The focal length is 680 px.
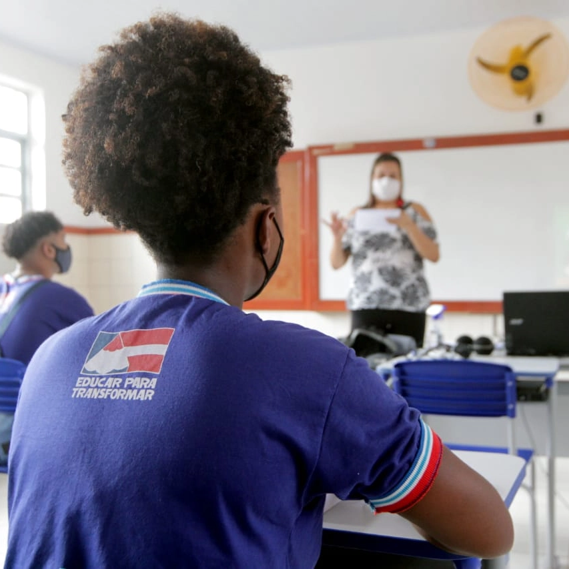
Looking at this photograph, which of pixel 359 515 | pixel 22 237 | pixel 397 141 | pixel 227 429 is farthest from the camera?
pixel 397 141

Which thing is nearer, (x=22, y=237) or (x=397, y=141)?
(x=22, y=237)

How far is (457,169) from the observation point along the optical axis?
5.19 meters

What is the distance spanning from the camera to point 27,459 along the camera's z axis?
32.4 inches

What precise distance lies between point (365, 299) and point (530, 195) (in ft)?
5.57

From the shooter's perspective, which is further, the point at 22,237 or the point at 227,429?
the point at 22,237

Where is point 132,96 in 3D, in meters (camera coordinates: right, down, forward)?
(-0.19, -0.24, 0.85)

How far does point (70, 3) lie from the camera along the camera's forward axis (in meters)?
4.74

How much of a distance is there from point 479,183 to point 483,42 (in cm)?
119

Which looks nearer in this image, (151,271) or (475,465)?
(475,465)

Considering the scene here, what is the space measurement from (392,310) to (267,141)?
2460mm

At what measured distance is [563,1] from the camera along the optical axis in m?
4.72

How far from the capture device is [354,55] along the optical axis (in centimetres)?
547

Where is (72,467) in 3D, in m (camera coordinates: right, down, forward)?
(-0.24, 0.21, 0.77)

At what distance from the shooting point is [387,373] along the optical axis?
105 inches

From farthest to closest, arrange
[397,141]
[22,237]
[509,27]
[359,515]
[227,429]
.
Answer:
1. [397,141]
2. [509,27]
3. [22,237]
4. [359,515]
5. [227,429]

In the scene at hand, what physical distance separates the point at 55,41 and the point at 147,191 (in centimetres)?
523

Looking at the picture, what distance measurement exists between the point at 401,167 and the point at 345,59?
1.03 metres

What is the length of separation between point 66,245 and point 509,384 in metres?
2.14

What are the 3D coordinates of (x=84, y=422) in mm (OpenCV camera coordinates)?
(-229, 158, 778)

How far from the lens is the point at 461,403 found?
2420 mm

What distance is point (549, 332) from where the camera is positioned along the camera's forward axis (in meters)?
3.05

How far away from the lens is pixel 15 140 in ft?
18.7
